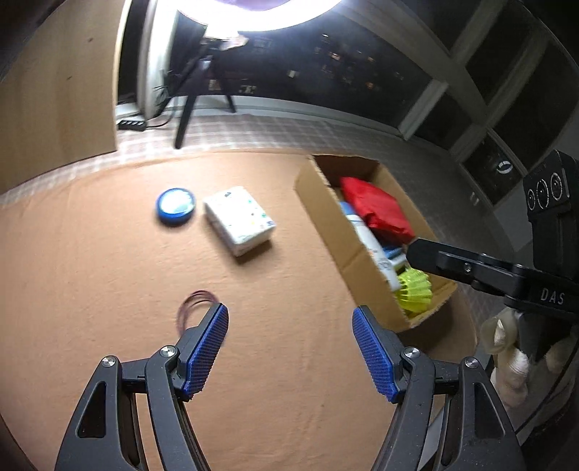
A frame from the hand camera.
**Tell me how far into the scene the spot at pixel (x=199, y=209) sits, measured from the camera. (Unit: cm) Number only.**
24.8

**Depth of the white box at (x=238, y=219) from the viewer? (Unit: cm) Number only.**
22.7

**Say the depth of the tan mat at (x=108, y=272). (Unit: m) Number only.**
0.170

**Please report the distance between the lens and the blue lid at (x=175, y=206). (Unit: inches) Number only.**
9.0

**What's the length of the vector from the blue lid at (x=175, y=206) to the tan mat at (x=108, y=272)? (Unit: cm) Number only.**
10.7

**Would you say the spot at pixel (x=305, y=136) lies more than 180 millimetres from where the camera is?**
yes

